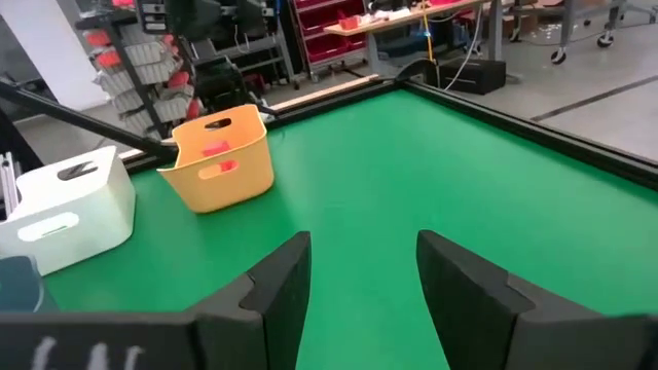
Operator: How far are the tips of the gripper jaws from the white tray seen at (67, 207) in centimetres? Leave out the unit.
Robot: 40.7
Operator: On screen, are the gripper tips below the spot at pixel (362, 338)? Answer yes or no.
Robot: no
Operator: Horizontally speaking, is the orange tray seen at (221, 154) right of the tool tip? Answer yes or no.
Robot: no
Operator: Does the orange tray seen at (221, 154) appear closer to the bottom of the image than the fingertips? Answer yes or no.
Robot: no
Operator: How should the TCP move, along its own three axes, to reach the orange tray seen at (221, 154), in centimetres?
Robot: 13.8 left, then 4.7 down, then 28.2 forward
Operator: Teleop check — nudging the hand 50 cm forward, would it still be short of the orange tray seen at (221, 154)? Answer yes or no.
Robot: no
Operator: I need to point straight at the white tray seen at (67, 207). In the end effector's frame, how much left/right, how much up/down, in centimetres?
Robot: 30.9 left, then 9.9 down
